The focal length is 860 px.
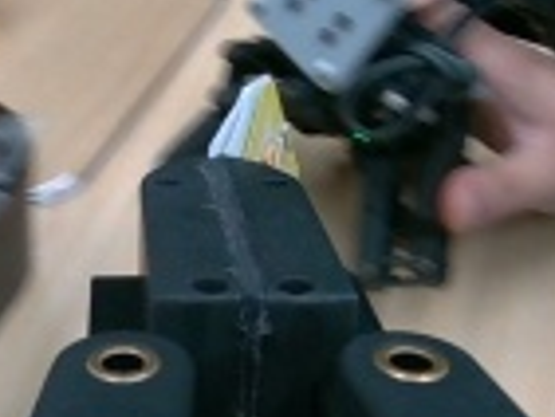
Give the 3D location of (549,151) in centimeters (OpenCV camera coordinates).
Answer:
(10.4, -2.2, 35.4)

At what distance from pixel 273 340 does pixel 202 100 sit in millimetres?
381

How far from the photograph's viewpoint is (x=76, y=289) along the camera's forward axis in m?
0.355

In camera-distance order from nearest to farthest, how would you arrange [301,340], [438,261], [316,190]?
[301,340]
[438,261]
[316,190]

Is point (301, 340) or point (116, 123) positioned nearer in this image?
point (301, 340)

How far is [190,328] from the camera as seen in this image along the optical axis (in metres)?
0.087

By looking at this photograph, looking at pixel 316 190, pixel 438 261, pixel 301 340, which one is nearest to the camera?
pixel 301 340

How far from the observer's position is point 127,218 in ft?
1.280

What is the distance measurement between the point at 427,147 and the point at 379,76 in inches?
1.67

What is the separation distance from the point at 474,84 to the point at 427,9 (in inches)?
1.24

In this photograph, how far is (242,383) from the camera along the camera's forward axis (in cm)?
8.9

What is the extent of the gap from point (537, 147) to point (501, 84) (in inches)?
1.11

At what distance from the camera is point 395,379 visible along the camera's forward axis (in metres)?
0.079

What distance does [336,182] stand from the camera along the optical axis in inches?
16.75

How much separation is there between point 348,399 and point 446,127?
0.868ft

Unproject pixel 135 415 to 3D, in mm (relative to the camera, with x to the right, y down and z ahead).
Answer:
(-12, 17, 70)

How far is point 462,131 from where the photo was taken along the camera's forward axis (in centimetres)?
33.7

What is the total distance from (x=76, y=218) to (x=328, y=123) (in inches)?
4.72

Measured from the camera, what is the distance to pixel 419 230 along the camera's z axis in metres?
0.339

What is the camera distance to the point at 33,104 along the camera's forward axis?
1.415ft

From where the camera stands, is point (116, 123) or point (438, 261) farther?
point (116, 123)

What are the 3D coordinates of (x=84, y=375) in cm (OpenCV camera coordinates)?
(-1.7, 1.5, 7.5)
